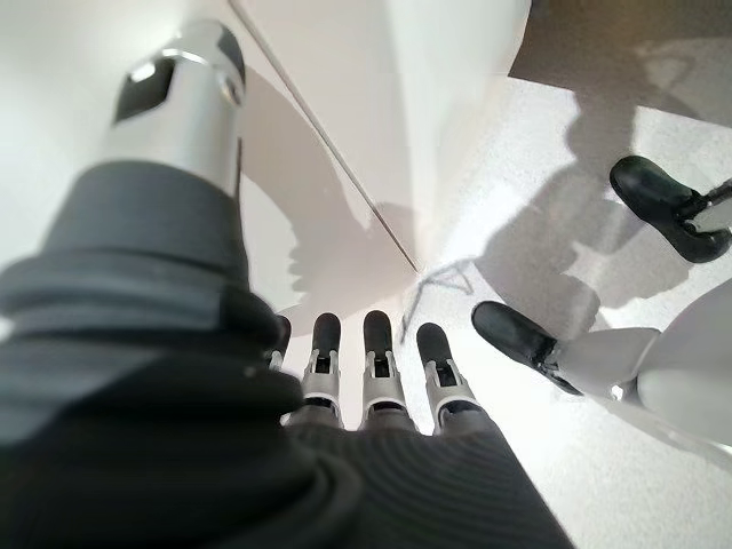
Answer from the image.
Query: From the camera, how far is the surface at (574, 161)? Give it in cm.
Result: 56.7 cm
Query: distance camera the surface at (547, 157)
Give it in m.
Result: 0.576 m
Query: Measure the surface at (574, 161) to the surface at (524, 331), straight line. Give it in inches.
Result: 11.1 in
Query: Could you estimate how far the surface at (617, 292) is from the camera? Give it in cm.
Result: 52.7 cm
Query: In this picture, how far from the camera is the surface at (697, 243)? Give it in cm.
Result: 47.8 cm
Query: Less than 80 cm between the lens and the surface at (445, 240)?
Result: yes
